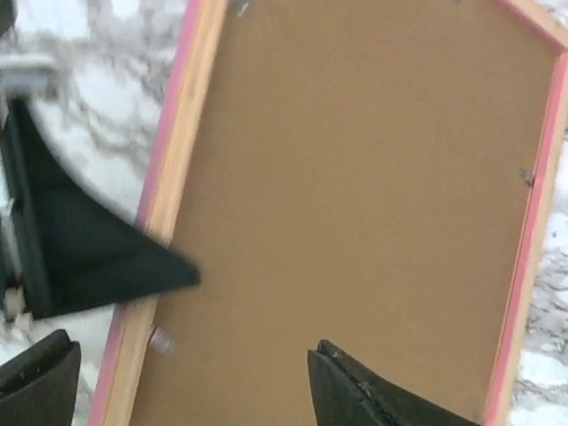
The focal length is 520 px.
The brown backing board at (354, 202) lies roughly 197 mm from the fingertips.
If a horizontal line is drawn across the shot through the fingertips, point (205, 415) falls below it.
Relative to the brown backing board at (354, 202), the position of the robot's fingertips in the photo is lower.
